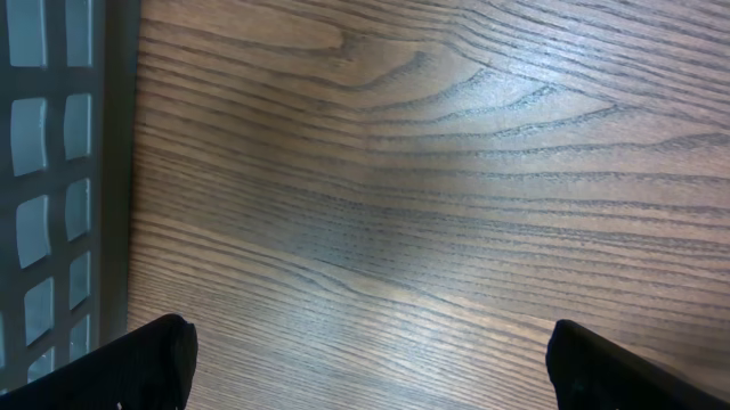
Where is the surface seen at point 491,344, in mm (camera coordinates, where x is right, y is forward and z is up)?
(73, 218, -82)

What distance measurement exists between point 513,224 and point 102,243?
209 mm

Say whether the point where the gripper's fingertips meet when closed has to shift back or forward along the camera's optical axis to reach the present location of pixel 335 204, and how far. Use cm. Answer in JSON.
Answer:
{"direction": "forward", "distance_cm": 10.6}

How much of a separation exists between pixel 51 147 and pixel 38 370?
9.5 centimetres

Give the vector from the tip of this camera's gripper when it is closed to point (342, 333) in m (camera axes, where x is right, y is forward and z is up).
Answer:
(-0.015, 0.132, -0.044)

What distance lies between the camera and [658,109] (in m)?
0.170

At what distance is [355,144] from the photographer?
0.622 feet

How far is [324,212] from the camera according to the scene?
0.203 metres

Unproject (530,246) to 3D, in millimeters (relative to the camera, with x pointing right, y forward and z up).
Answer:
(87, 197, -22)

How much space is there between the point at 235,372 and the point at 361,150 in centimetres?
17.3

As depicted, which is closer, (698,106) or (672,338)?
(698,106)

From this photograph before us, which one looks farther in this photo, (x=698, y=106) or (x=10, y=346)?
(x=698, y=106)

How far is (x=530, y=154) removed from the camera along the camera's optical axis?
182 mm

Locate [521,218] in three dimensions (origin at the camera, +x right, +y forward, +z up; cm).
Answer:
(8.0, 19.3, -0.6)

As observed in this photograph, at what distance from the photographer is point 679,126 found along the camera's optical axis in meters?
0.171

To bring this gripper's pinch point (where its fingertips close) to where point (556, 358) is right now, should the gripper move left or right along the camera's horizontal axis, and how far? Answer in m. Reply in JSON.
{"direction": "right", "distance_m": 0.048}

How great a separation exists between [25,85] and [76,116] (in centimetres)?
2.7

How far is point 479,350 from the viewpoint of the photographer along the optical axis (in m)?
0.220

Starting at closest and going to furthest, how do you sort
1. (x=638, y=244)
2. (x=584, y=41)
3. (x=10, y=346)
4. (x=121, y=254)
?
(x=10, y=346)
(x=584, y=41)
(x=638, y=244)
(x=121, y=254)

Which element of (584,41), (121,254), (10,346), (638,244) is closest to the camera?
(10,346)

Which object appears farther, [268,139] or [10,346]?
[268,139]

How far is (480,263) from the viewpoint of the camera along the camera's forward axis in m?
0.203

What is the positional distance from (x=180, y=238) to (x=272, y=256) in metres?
0.056

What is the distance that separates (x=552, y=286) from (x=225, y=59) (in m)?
0.209

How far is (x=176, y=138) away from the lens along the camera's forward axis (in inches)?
7.81

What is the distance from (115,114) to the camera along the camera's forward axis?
17.6 cm

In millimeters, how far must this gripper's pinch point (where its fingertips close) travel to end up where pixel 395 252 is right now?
112
